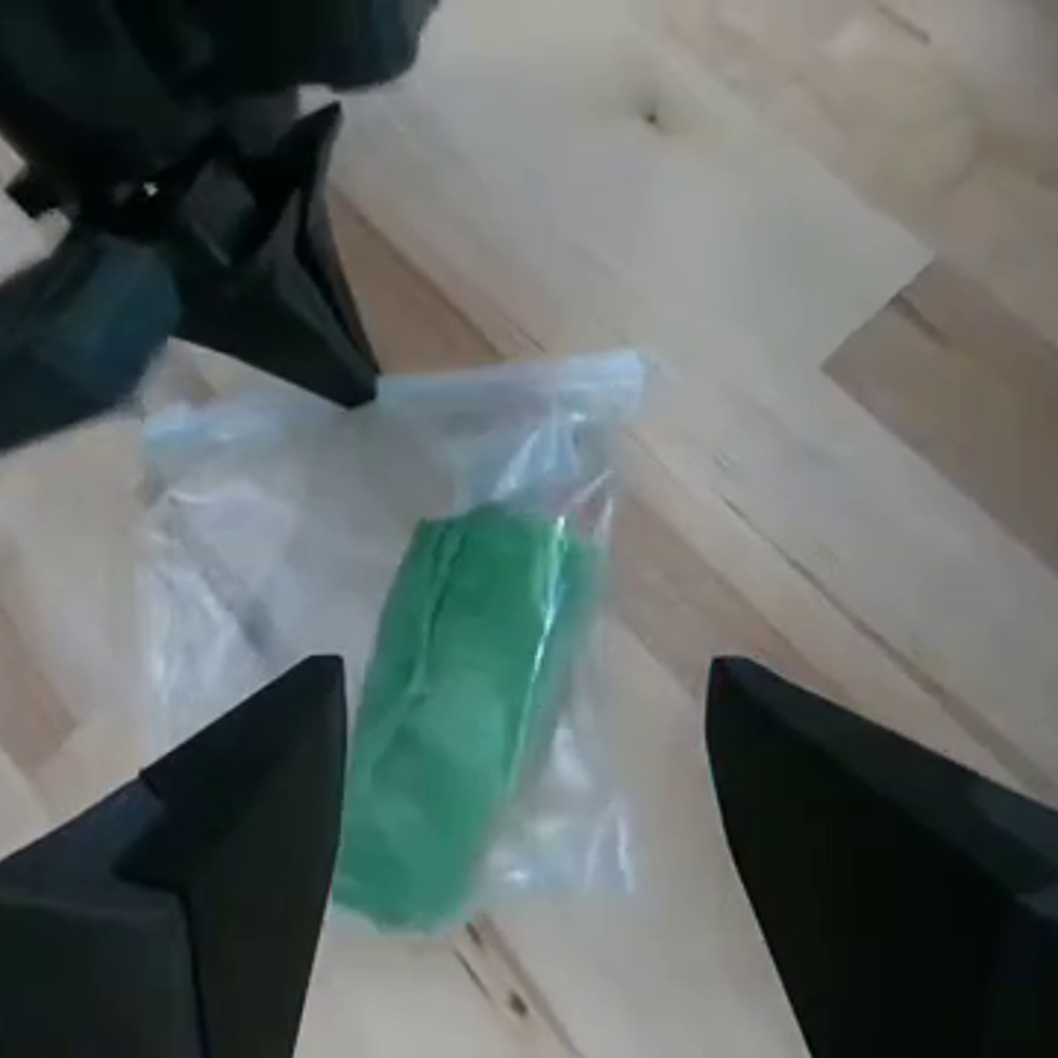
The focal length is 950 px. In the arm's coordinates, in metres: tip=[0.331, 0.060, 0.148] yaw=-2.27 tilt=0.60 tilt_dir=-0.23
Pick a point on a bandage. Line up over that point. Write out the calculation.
Bandage: pixel (462, 706)
Where the gripper would land: (655, 696)
Gap right in the image ~ -0.042 m
Gap up in the image ~ -0.003 m
Image right, in the arm's axes = (cos(yaw), sin(yaw)) = (cos(-2.27), sin(-2.27)) = (-0.644, -0.765)
Image up, in the arm's axes = (-sin(yaw), cos(yaw)) = (0.765, -0.644)
Move = gap right * image right + gap up * image up = -0.042 * (-0.644, -0.765) + (-0.003) * (0.765, -0.644) = (0.025, 0.034) m
Goal = tip + move = (0.331, 0.060) + (0.025, 0.034) = (0.356, 0.094) m
Length of the move = sqrt(0.025**2 + 0.034**2) = 0.042 m
Lined up before moving (within 0.02 m)? 0.042 >= 0.02, so no
